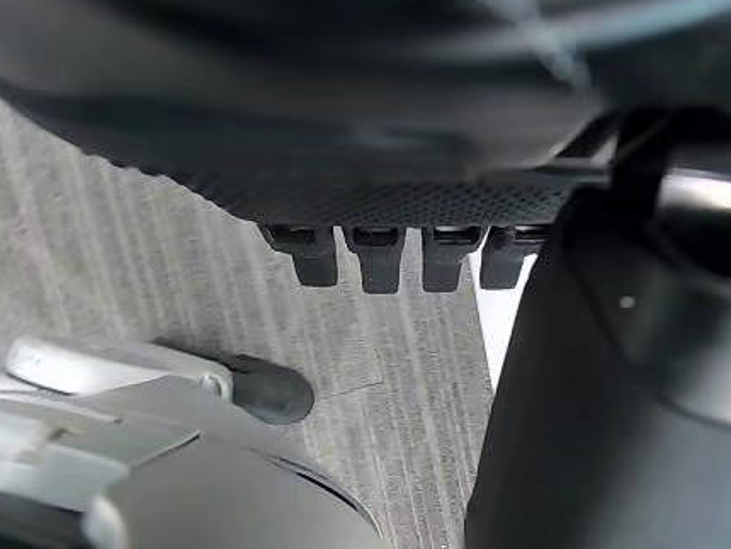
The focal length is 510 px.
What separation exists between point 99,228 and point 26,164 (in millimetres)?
85

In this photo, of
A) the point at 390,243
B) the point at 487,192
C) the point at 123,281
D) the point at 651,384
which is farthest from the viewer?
the point at 123,281

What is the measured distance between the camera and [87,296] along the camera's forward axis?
550 mm

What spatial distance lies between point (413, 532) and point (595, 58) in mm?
668

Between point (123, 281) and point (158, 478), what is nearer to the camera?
point (158, 478)

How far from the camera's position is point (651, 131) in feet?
0.17

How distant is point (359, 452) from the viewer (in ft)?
1.98

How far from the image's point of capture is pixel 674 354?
40 mm

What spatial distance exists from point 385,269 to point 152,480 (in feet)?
0.25

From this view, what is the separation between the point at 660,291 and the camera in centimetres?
4.1

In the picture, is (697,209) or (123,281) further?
(123,281)

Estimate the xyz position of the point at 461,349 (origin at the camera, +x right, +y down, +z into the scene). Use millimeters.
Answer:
(125, 96, 641)

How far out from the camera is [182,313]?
568mm

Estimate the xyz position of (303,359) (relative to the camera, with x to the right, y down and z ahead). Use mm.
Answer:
(-72, 99, 592)

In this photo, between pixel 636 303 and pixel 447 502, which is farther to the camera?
pixel 447 502

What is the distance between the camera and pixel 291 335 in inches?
23.26

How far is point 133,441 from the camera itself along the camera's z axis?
0.09 metres

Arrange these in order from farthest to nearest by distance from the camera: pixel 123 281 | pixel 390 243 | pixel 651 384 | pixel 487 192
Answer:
pixel 123 281, pixel 390 243, pixel 487 192, pixel 651 384

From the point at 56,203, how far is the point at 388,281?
0.52 m

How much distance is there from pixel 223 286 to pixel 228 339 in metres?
0.06

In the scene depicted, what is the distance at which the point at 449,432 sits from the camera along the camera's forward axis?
632 mm

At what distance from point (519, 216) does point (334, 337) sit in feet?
1.75

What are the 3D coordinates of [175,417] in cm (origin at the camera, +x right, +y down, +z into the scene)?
(-4.3, 3.3, 11.8)
